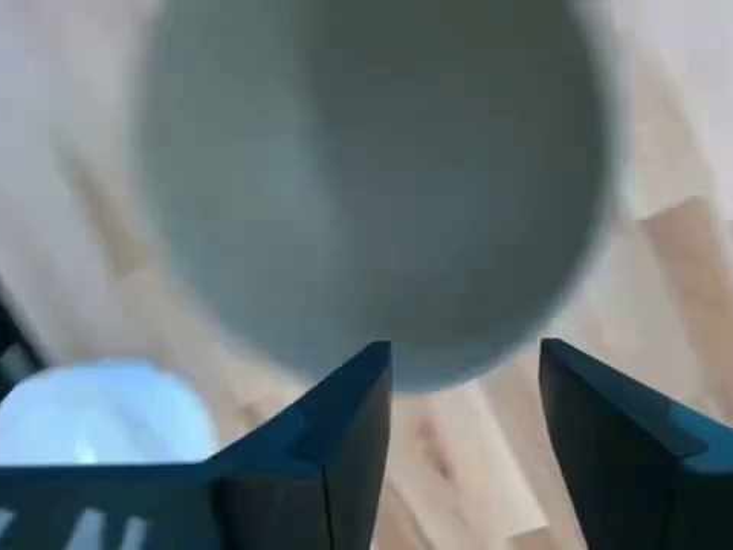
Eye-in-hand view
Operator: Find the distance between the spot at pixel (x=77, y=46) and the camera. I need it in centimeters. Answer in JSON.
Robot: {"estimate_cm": 35.5}
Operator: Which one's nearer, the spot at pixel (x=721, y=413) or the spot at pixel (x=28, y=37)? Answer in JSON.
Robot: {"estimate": "spot at pixel (x=721, y=413)"}
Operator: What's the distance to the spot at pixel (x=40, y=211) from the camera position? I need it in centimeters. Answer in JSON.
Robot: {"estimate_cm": 39.8}
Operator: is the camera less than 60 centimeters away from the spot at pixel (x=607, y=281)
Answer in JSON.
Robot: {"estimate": true}
